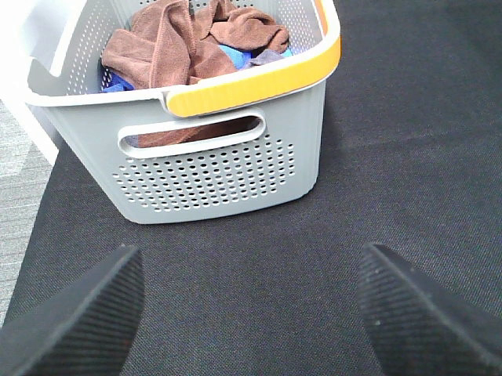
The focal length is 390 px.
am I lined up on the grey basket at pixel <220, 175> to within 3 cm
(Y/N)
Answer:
N
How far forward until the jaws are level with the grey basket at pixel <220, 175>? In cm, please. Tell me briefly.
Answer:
Around 24.2 cm forward.
